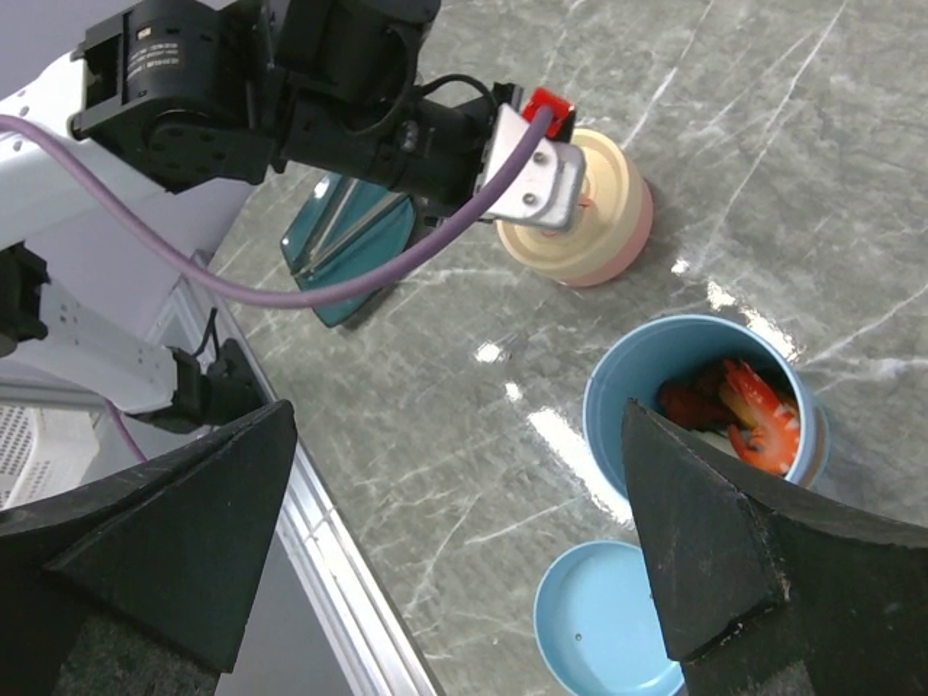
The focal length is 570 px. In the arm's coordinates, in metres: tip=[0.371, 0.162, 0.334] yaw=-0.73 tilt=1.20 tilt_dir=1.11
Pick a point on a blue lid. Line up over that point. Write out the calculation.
Blue lid: at (598, 630)
Spot straight below the gripper: (724, 460)
Error right in the image ~ -0.096 m
Error up in the image ~ -0.121 m
Image right, in the arm's axes = (cos(yaw), sin(yaw)) = (cos(-0.73), sin(-0.73)) = (0.745, -0.667)
Image up, in the arm's axes = (-sin(yaw), cos(yaw)) = (0.667, 0.745)
Move = error right * image right + error up * image up = -0.096 * (0.745, -0.667) + (-0.121) * (0.667, 0.745) = (-0.152, -0.026) m
Goal = tip + move = (0.371, 0.162) + (-0.152, -0.026) = (0.219, 0.136) m
Distance to move = sqrt((-0.152)**2 + (-0.026)**2) = 0.154 m
Lined up before moving (within 0.02 m)? 0.154 >= 0.02, so no
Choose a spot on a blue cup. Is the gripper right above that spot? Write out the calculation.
Blue cup: at (664, 348)
Spot straight below the gripper: (724, 460)
Error right in the image ~ -0.004 m
Error up in the image ~ 0.060 m
Image right, in the arm's axes = (cos(yaw), sin(yaw)) = (cos(-0.73), sin(-0.73)) = (0.745, -0.667)
Image up, in the arm's axes = (-sin(yaw), cos(yaw)) = (0.667, 0.745)
Move = error right * image right + error up * image up = -0.004 * (0.745, -0.667) + 0.060 * (0.667, 0.745) = (0.037, 0.047) m
Goal = tip + move = (0.371, 0.162) + (0.037, 0.047) = (0.408, 0.209) m
Distance to move = sqrt(0.037**2 + 0.047**2) = 0.060 m
Lined up (within 0.02 m)? 0.060 >= 0.02, so no
